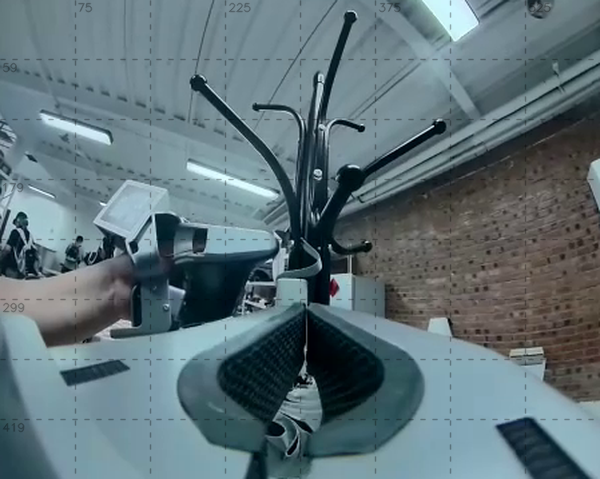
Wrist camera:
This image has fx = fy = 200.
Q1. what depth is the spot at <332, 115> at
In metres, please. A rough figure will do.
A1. About 1.7 metres.

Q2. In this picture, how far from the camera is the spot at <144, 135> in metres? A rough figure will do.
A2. Depth: 2.1 metres.

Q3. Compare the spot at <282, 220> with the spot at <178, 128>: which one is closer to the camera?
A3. The spot at <178, 128>, it seems.

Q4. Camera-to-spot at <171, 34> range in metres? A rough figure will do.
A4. That's 0.9 metres.

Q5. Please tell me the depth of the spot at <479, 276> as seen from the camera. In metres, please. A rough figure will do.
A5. Its depth is about 1.4 metres.

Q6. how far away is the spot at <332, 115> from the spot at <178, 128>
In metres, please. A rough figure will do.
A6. 1.7 metres or so.

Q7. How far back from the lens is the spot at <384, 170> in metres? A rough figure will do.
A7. About 2.5 metres from the camera.

